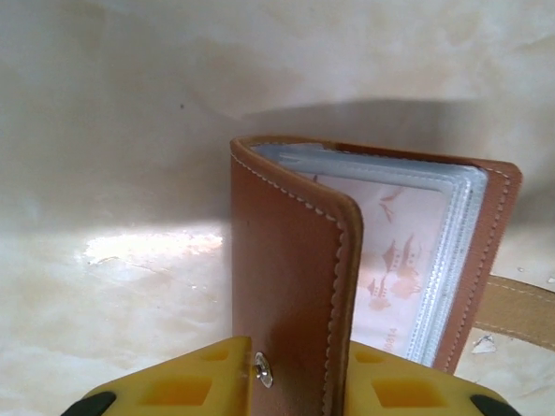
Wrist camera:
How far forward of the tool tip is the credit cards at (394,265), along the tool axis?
Around 3.9 centimetres
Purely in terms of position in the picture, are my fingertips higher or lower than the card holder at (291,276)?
Lower
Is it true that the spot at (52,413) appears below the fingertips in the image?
Yes
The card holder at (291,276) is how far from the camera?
Around 7.8 centimetres
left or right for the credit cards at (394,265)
Right
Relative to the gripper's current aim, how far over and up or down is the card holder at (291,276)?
0.0 centimetres to the left and 2.7 centimetres up
